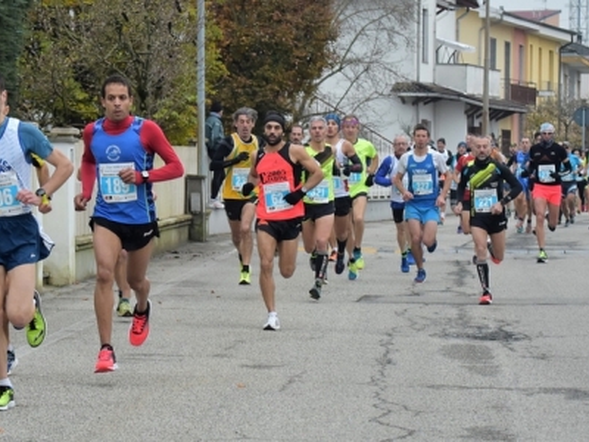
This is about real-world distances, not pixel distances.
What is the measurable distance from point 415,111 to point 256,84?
62.0 ft

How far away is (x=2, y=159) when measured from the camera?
9.11 meters

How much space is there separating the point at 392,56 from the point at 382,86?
3.53m

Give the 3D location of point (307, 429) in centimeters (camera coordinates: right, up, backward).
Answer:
(7, -109, -828)

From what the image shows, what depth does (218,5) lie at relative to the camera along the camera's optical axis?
34.8 metres

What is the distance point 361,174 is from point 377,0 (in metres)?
28.8

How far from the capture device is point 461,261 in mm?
21706

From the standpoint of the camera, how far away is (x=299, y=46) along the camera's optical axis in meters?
35.3

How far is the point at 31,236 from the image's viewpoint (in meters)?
9.18

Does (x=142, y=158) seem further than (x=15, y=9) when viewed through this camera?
No

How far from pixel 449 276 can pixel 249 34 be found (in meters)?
16.6

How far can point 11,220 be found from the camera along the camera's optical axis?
30.0 feet

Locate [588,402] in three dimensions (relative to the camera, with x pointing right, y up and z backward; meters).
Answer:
(1.72, -1.07, -9.32)

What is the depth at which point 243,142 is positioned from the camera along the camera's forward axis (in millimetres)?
17710

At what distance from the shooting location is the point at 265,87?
3506 cm

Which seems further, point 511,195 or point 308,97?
point 308,97

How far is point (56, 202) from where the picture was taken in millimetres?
16696

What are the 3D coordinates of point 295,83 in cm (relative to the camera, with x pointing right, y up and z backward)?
(2, 313, -3595)

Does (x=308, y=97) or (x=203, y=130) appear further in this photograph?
(x=308, y=97)

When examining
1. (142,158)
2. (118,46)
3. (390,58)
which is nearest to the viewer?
(142,158)

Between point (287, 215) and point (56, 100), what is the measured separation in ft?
37.2

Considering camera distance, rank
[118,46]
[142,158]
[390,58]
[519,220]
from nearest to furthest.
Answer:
[142,158], [118,46], [519,220], [390,58]

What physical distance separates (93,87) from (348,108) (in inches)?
877
